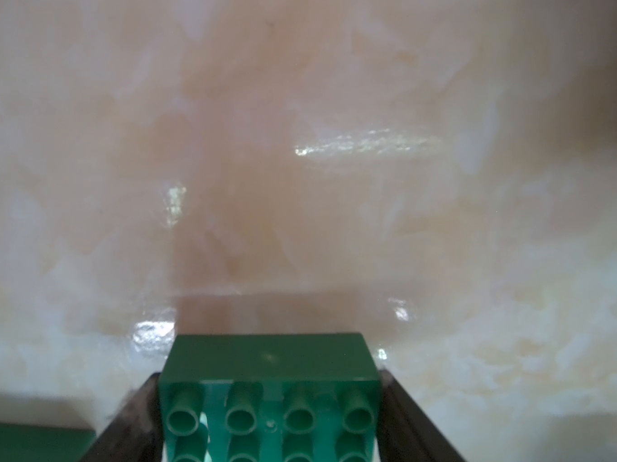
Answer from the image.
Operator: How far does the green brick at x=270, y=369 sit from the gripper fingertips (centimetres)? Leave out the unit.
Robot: 1.1
